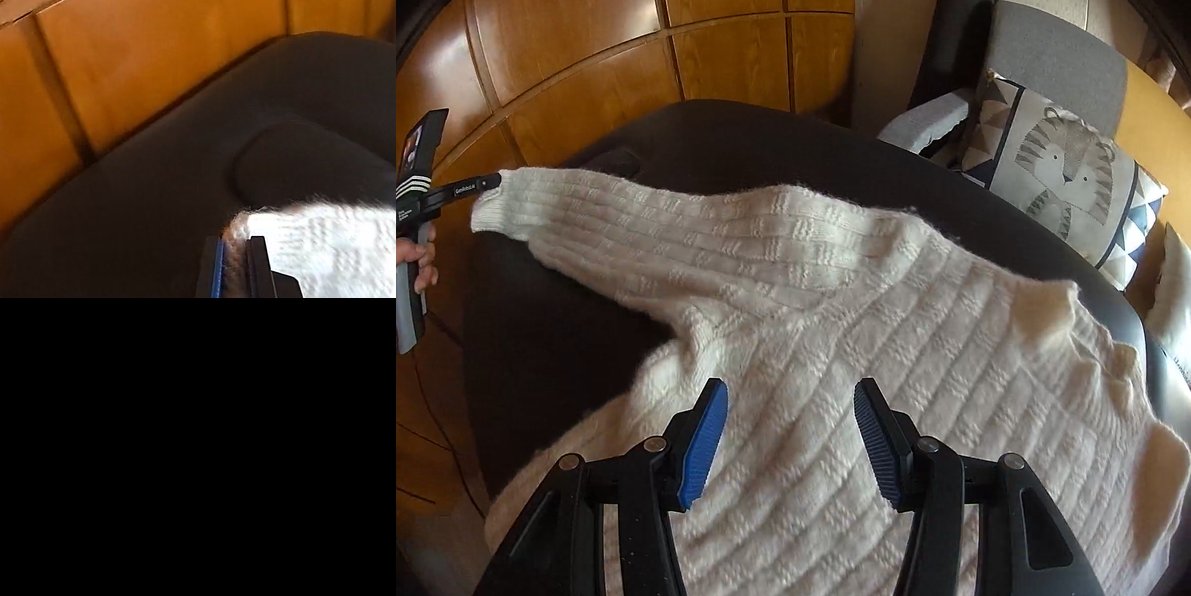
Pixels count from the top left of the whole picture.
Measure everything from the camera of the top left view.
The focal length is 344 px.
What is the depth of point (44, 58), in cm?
26.4
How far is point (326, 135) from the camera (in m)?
0.311
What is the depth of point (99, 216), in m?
0.270
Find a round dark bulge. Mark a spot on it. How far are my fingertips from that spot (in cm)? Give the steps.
Where the fingertips would meet: at (233, 243), depth ≈ 13.1 cm
Round dark bulge: at (307, 160), depth ≈ 29.0 cm
Forward = object depth − fingertip depth = 29.0 − 13.1 = 15.9 cm
Right of the fingertips ≈ 6.3 cm
Down from the fingertips ≈ -3.0 cm
Straight-line distance = √(forward² + right² + down²) = √(15.9² + 6.3² + (-3.0)²) = 17.4 cm
